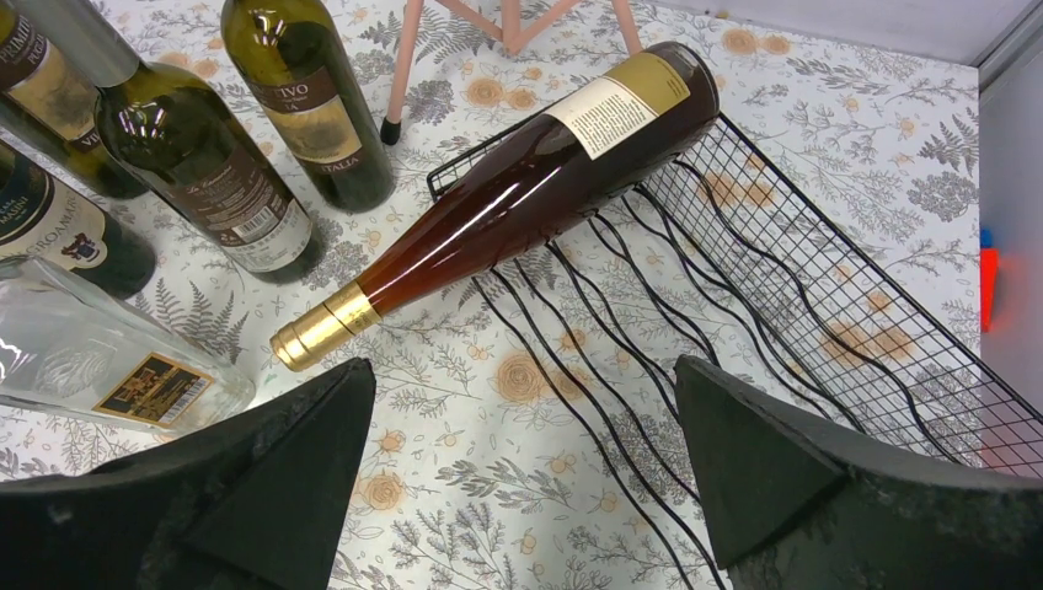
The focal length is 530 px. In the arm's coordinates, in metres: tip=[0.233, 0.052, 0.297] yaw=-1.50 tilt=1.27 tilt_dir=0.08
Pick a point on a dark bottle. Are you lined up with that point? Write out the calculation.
Dark bottle: at (55, 228)
Spot straight below the gripper: (539, 466)
Gap right in the picture ≈ -0.358 m
Gap up in the picture ≈ 0.164 m
Picture right, in the arm's axes = (cos(yaw), sin(yaw)) = (cos(-1.50), sin(-1.50)) = (0.071, -0.997)
Picture up, in the arm's axes = (-sin(yaw), cos(yaw)) = (0.997, 0.071)
Move = gap right · picture right + gap up · picture up = -0.358 · (0.071, -0.997) + 0.164 · (0.997, 0.071) = (0.138, 0.369) m
Target = tip + move = (0.233, 0.052) + (0.138, 0.369) = (0.371, 0.421) m
Distance to move = √(0.138² + 0.369²) = 0.394 m
Lined up (within 0.02 m)? 0.394 ≥ 0.02, so no
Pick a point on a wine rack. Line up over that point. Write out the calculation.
Wine rack: at (903, 386)
Spot straight below the gripper: (539, 466)
Gap right in the picture ≈ 0.303 m
Gap up in the picture ≈ 0.060 m
Picture right, in the arm's axes = (cos(yaw), sin(yaw)) = (cos(-1.50), sin(-1.50)) = (0.071, -0.997)
Picture up, in the arm's axes = (-sin(yaw), cos(yaw)) = (0.997, 0.071)
Move = gap right · picture right + gap up · picture up = 0.303 · (0.071, -0.997) + 0.060 · (0.997, 0.071) = (0.081, -0.298) m
Target = tip + move = (0.233, 0.052) + (0.081, -0.298) = (0.314, -0.246) m
Distance to move = √(0.081² + (-0.298)²) = 0.309 m
Already lined up (within 0.02 m)? 0.309 ≥ 0.02, so no
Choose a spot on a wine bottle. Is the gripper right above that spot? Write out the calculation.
Wine bottle: at (171, 134)
Spot straight below the gripper: (539, 466)
Gap right in the picture ≈ -0.212 m
Gap up in the picture ≈ 0.171 m
Picture right, in the arm's axes = (cos(yaw), sin(yaw)) = (cos(-1.50), sin(-1.50)) = (0.071, -0.997)
Picture up, in the arm's axes = (-sin(yaw), cos(yaw)) = (0.997, 0.071)
Move = gap right · picture right + gap up · picture up = -0.212 · (0.071, -0.997) + 0.171 · (0.997, 0.071) = (0.155, 0.224) m
Target = tip + move = (0.233, 0.052) + (0.155, 0.224) = (0.388, 0.276) m
Distance to move = √(0.155² + 0.224²) = 0.272 m
Lined up (within 0.02 m)? 0.272 ≥ 0.02, so no
